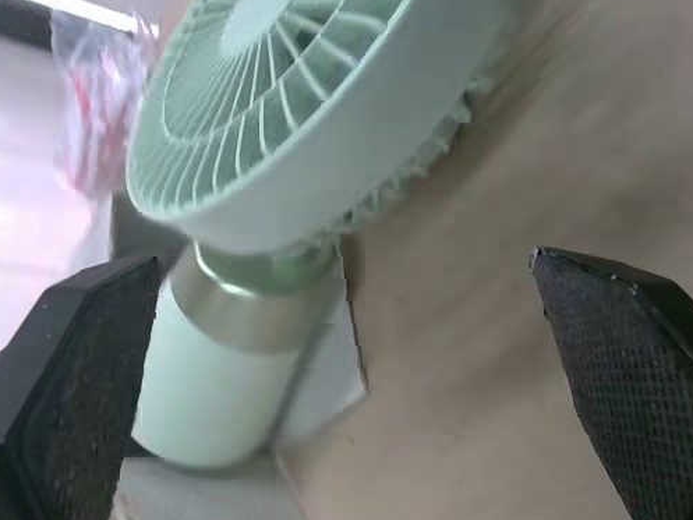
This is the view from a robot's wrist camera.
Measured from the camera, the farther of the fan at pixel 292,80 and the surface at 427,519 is the surface at 427,519.
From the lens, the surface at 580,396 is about 9 centimetres away.
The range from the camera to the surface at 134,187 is 17 centimetres.
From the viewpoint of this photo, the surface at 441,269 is 20 centimetres away.
